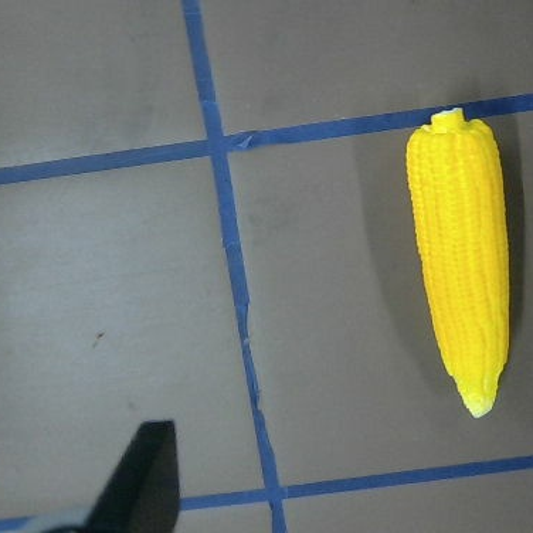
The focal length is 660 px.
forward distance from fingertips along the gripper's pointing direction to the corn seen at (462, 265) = 20.1 cm
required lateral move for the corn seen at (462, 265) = right
